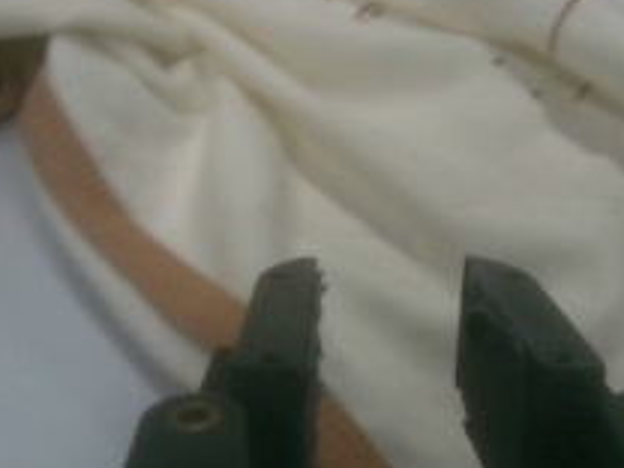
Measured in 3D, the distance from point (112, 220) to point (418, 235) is 7 cm.
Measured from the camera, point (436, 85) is 18 cm away.
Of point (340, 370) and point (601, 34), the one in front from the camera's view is point (340, 370).
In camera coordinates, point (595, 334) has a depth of 14 cm.
